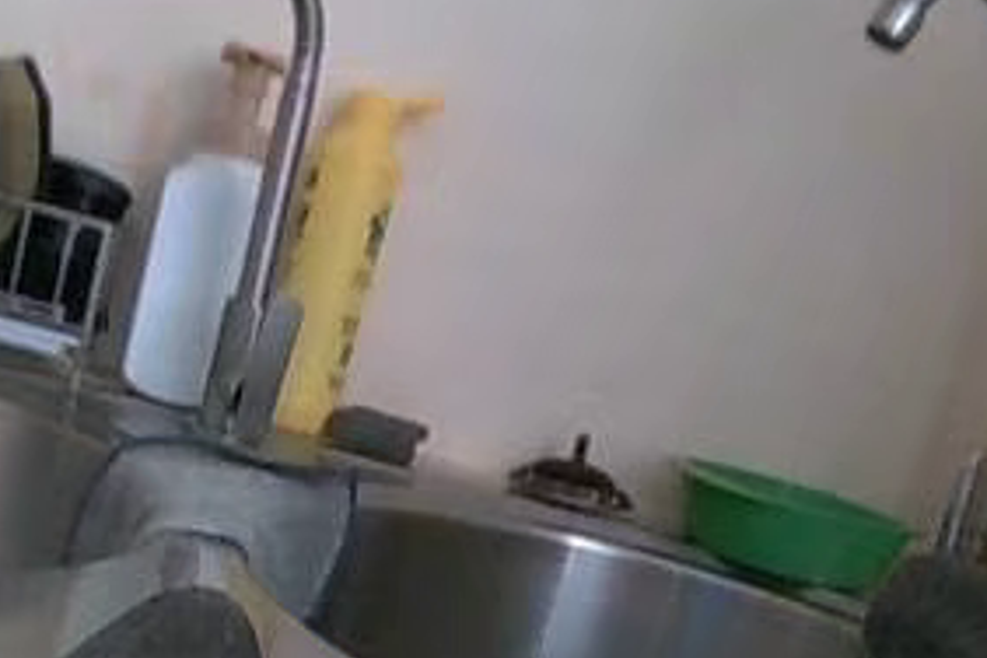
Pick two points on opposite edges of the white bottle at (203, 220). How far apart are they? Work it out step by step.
Physical size ≈ 19.6 cm
Opposite edges: (160, 397), (247, 47)
Size in pixels = √((247 − 160)² + (397 − 47)²) = 361 px
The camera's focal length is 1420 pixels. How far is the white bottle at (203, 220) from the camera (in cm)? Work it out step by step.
Distance = focal length × physical size / size in pixels = 1420 × 19.6 / 361 = 77.1 cm
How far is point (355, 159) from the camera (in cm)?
79.3
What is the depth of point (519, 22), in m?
0.83
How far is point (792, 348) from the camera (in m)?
0.89
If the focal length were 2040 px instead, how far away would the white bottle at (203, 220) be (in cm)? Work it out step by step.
Distance = focal length × physical size / size in pixels = 2040 × 19.6 / 361 = 110.8 cm
